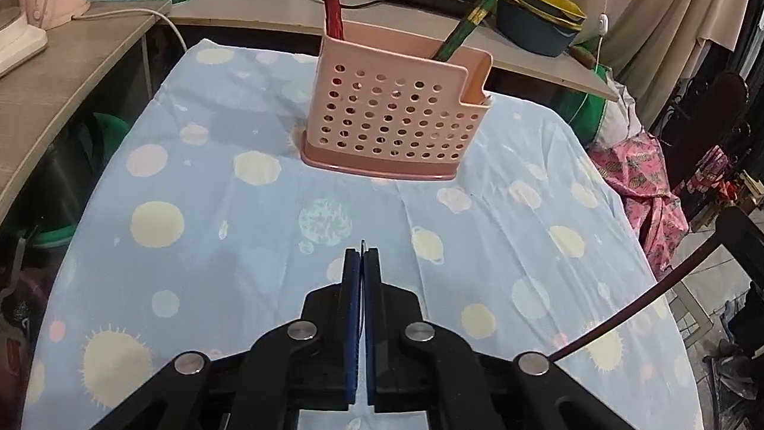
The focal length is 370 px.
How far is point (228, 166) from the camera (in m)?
0.357
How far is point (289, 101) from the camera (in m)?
0.466
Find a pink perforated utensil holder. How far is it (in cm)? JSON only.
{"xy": [398, 114], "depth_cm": 35.6}
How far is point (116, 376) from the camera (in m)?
0.187
